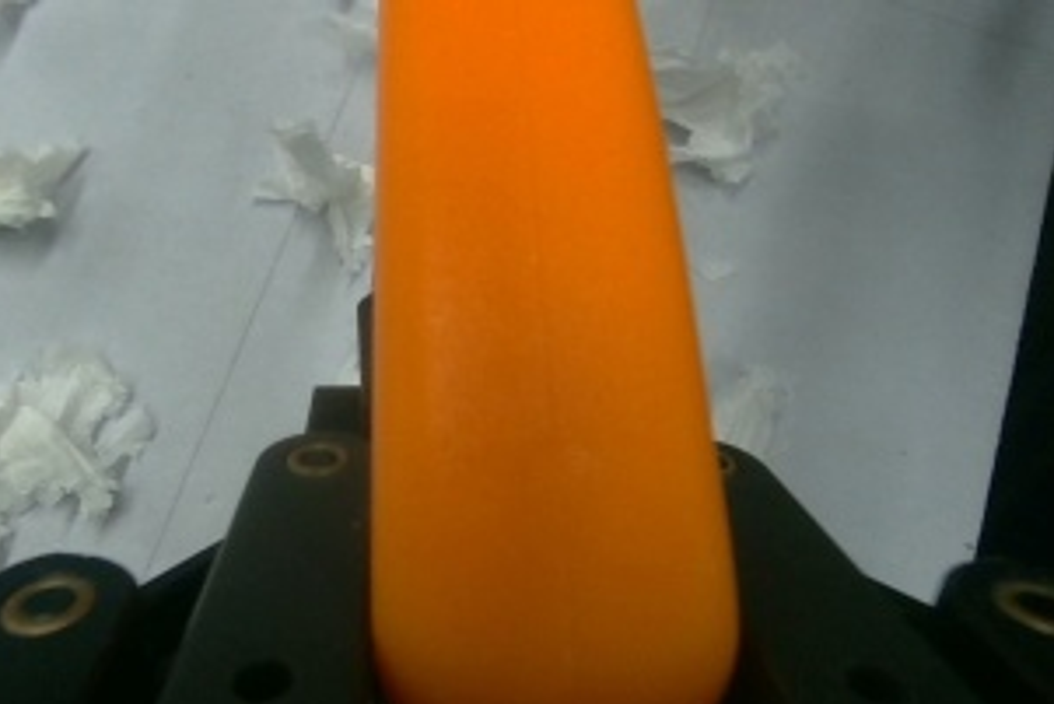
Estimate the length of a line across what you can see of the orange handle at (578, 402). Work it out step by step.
Actual size ≈ 3.0 cm
Opposite edges: (376, 402), (702, 402)
Size in the image = 702 - 376 = 326 px
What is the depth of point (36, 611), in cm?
6.5
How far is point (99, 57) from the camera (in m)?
0.22
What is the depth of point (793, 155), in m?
0.22
